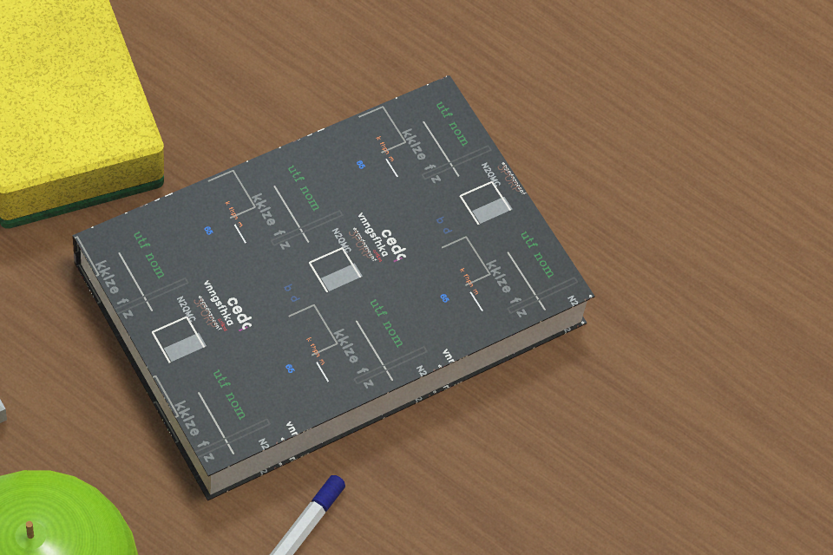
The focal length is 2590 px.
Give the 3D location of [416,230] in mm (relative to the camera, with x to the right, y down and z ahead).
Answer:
(0, -19, 1065)

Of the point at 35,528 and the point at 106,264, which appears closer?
the point at 35,528

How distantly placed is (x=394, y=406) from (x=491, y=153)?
0.388 feet

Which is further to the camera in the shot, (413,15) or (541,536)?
(413,15)

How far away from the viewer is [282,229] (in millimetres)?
1060

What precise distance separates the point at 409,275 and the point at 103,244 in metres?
0.124

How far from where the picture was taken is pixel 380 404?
103.8 centimetres

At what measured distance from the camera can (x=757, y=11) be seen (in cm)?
116.3

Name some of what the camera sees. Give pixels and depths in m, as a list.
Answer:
- book (330, 284): 1.049 m

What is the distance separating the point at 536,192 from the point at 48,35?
0.217 m

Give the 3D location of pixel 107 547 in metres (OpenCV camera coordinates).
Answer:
(-0.113, 0.098, 0.945)

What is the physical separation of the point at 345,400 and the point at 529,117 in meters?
0.173

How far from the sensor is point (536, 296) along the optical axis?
1054 mm

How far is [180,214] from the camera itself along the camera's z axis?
1.060 meters

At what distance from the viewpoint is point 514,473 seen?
3.416 ft

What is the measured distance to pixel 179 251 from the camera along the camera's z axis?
1.051m

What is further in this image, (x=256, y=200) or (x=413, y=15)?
(x=413, y=15)

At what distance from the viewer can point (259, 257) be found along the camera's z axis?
1.053 m
